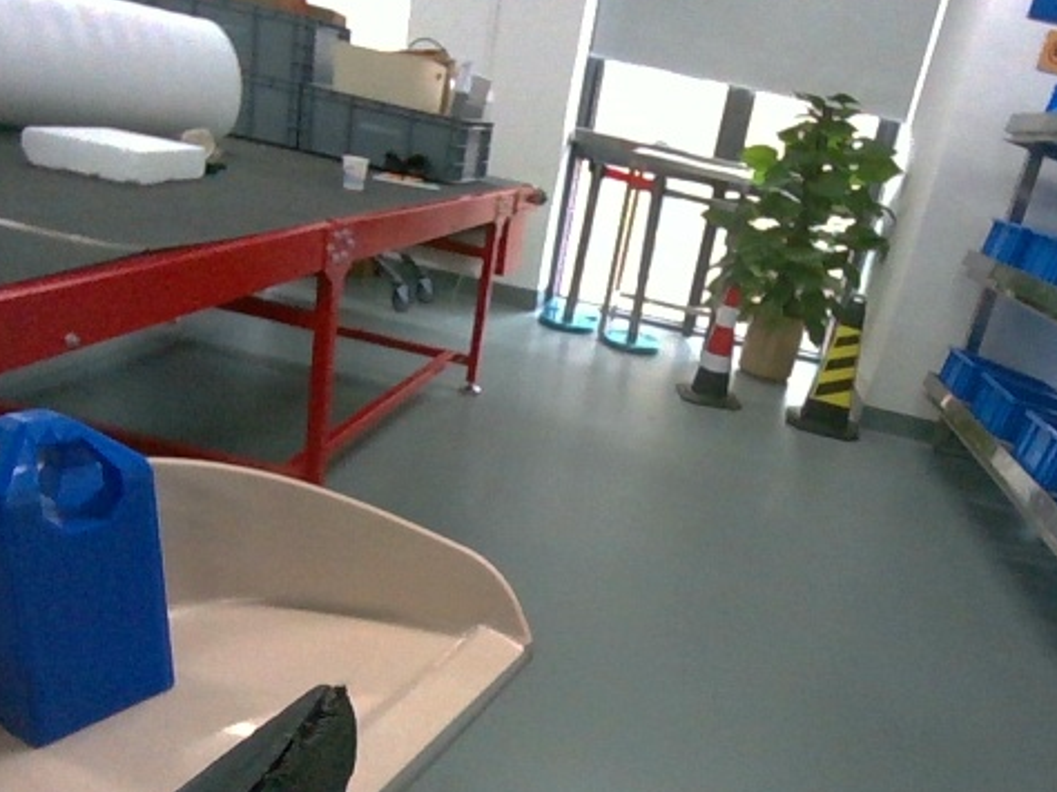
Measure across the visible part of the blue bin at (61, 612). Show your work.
Real size ~ 9.8 cm
Opposite edges: (25, 411), (82, 725)
Apparent size = sqrt((82 - 25)**2 + (725 - 411)**2) = 319 px
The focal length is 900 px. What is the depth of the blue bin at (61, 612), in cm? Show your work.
Depth = focal length * real size / apparent size = 900 * 9.8 / 319 = 27.6 cm
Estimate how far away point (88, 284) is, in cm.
126.1
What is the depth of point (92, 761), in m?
0.266
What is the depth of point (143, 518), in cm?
28.4
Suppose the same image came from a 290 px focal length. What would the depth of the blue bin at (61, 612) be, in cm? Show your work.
Depth = focal length * real size / apparent size = 290 * 9.8 / 319 = 8.9 cm
